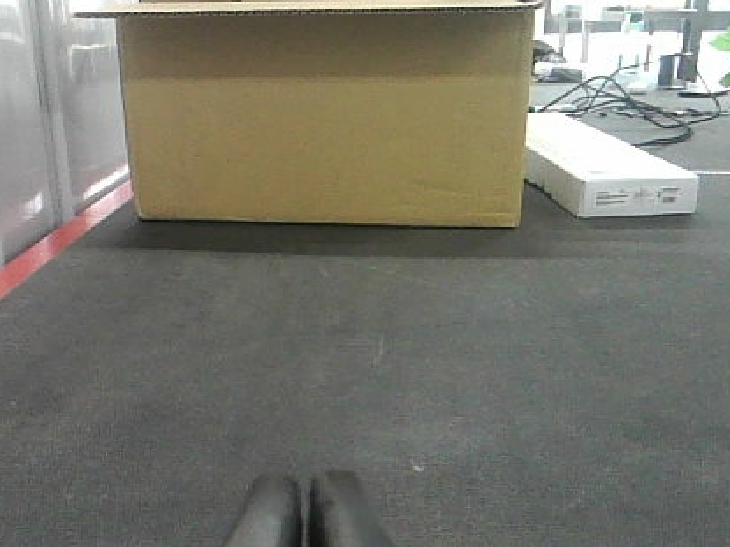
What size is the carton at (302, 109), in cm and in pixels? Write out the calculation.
Physical size ≈ 44.2 cm
Edge pixels: (124, 106), (526, 114)
Size in pixels = √((526 - 124)² + (114 - 106)²) = 402 px
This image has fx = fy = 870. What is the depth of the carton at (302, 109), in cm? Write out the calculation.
Depth = focal length × physical size / size in pixels = 870 × 44.2 / 402 = 95.7 cm
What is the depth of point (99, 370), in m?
0.628
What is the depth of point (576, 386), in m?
0.588
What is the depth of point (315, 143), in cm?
96.5
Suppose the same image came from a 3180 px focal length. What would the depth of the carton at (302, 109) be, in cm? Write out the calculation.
Depth = focal length × physical size / size in pixels = 3180 × 44.2 / 402 = 349.6 cm
